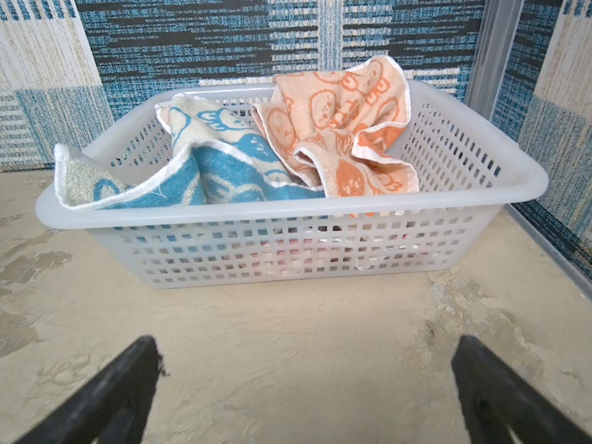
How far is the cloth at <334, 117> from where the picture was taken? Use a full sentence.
The camera sees the cloth at <334, 117> at a depth of 0.388 meters.
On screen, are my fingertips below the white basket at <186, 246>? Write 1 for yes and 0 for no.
1.
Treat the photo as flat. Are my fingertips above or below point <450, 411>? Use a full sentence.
The fingertips appear above point <450, 411> in the photo.
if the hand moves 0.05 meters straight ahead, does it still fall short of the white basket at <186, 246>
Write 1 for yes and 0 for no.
1
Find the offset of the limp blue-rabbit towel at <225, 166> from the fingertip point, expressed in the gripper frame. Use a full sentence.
Your fingertips get to the limp blue-rabbit towel at <225, 166> if you move the hand 0.053 meters left, 0.002 meters up and 0.132 meters forward.
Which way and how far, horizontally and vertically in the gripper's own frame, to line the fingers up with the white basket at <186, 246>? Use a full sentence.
The in-plane displacement from the gripper axis to the white basket at <186, 246> amounts to 0.085 meters left and 0.051 meters down.
